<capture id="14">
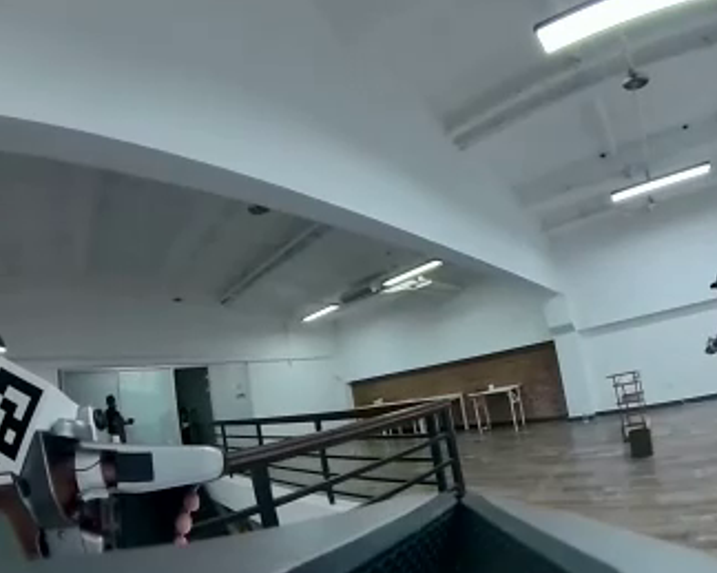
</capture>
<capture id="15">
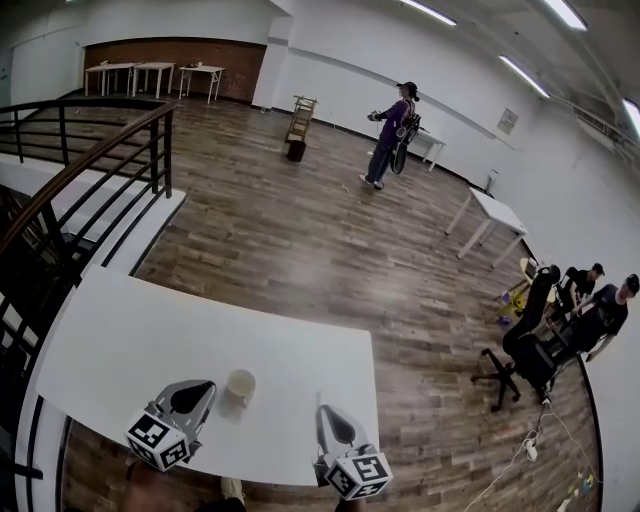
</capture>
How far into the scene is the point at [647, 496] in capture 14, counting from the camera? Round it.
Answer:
Around 142 cm.
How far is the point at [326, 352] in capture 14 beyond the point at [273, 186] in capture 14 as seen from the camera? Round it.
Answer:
The point at [326, 352] in capture 14 sits 506 cm further back.
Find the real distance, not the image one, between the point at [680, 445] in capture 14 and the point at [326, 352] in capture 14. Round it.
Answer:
Roughly 600 cm in a straight line.
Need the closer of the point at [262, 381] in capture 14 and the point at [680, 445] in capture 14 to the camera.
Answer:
The point at [680, 445] in capture 14 is the nearer one.
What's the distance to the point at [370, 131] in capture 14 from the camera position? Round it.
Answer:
Roughly 231 cm.
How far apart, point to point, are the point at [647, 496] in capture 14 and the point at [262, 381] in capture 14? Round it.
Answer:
That's roughly 610 cm.
